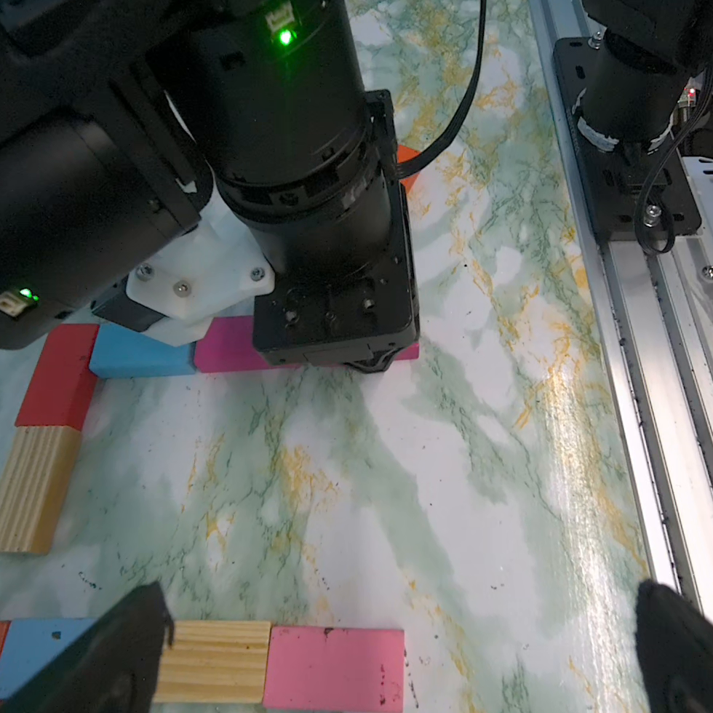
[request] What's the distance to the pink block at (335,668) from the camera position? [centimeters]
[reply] Close to 21 centimeters.
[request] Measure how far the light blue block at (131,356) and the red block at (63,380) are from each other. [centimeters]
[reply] About 4 centimeters.
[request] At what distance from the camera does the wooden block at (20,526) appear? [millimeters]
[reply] Looks like 244 millimeters.
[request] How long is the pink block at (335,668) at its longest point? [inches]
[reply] Roughly 2 inches at its longest.
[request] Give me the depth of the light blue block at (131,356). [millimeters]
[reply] About 285 millimeters from the camera.
